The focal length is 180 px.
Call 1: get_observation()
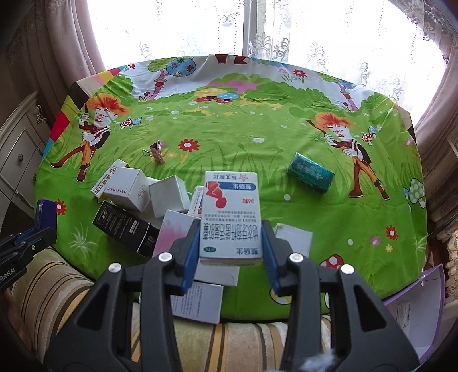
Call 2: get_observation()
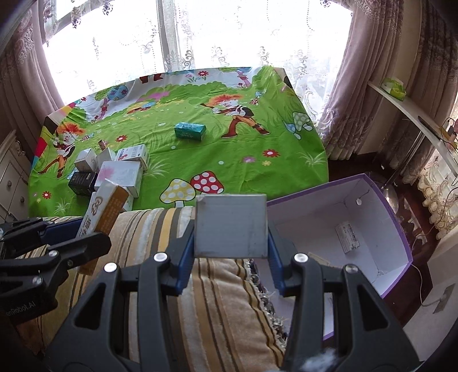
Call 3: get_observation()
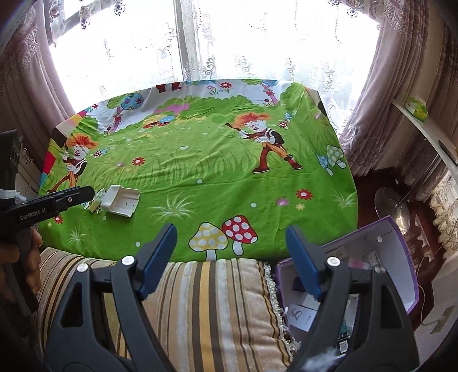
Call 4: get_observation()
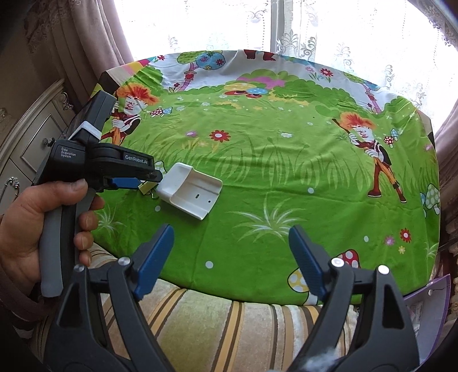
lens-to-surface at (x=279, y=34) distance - 0.45 m.
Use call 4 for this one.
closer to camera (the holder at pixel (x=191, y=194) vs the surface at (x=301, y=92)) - The holder at pixel (x=191, y=194).
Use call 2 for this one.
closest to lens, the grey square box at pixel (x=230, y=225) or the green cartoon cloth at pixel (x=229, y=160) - The grey square box.
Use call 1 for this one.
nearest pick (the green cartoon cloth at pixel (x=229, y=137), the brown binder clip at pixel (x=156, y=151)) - The brown binder clip.
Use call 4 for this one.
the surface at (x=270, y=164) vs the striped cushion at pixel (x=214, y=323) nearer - The striped cushion at pixel (x=214, y=323).
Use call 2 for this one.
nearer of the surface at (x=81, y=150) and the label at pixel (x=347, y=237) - The label at pixel (x=347, y=237).
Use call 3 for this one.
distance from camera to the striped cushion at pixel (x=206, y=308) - 0.15 m.
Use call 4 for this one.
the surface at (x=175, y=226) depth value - 0.23 m.
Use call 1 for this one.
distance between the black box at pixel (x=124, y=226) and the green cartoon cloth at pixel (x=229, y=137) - 0.23 m.
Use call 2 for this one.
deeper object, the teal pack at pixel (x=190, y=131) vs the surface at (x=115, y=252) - The teal pack at pixel (x=190, y=131).
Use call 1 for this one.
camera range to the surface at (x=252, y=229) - 0.11 m.
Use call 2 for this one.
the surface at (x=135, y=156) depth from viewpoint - 0.31 m.
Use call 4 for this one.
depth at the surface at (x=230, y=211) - 0.24 m.
